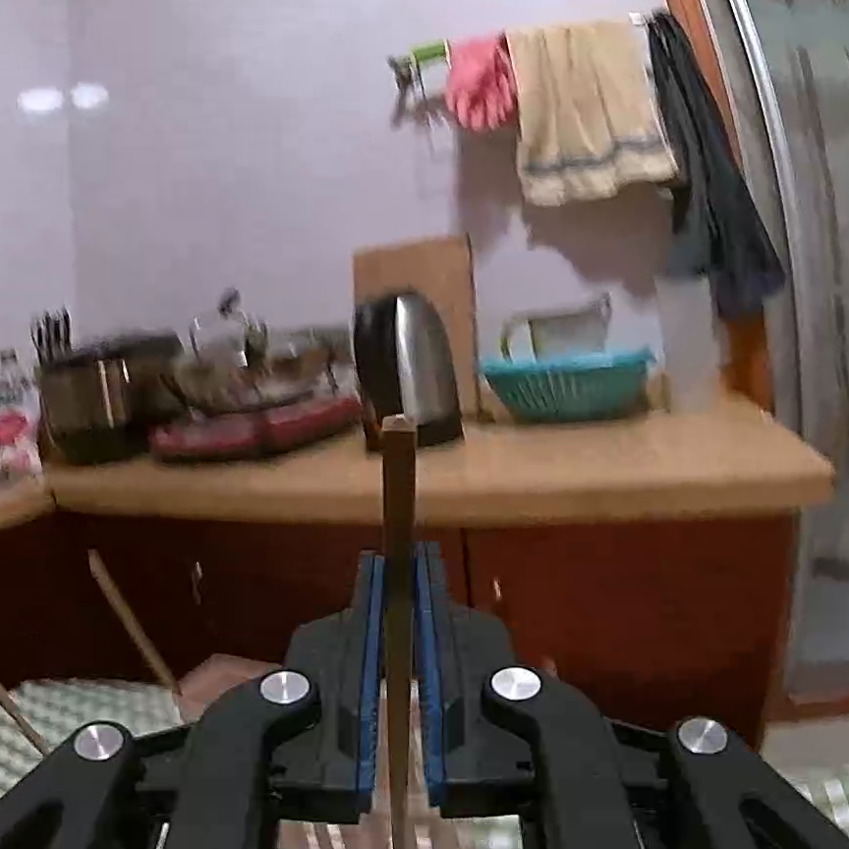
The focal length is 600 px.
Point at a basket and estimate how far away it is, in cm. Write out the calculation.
Location: (575, 387)
Endpoints: (495, 392), (645, 382)
Size in pixels = √((645 - 495)² + (392 - 382)²) = 150 px
Actual size ≈ 23.9 cm
Depth = focal length · actual size / size in pixels = 600 · 23.9 / 150 = 95.6 cm
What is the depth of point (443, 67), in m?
1.093
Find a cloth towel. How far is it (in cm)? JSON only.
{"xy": [591, 134], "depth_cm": 96.4}
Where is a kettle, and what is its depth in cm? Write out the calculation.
Location: (400, 338)
Endpoints: (357, 376), (452, 362)
Size in pixels = √((452 - 357)² + (376 - 362)²) = 96 px
Actual size ≈ 13.9 cm
Depth = focal length · actual size / size in pixels = 600 · 13.9 / 96 = 86.9 cm
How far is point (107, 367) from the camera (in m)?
1.031
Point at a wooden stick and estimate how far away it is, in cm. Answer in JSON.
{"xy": [165, 680], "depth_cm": 33.8}
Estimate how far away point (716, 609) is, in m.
0.571
